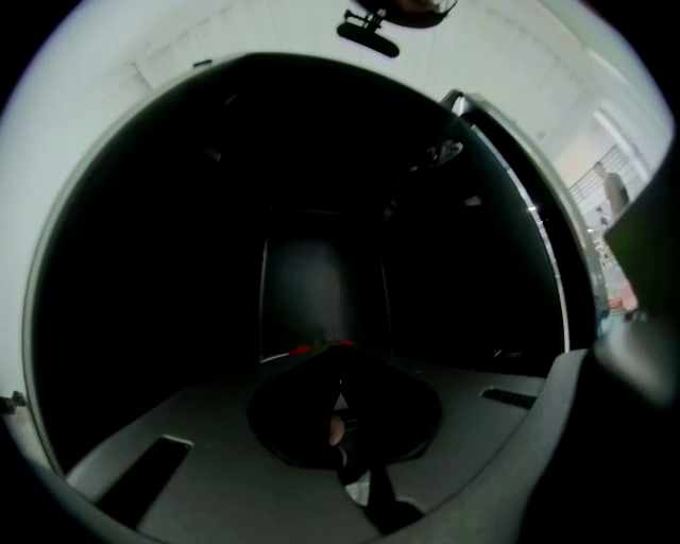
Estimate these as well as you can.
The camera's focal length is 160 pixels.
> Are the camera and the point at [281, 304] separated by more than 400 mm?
No
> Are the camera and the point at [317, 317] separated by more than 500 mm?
No
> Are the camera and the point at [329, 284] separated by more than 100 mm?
Yes
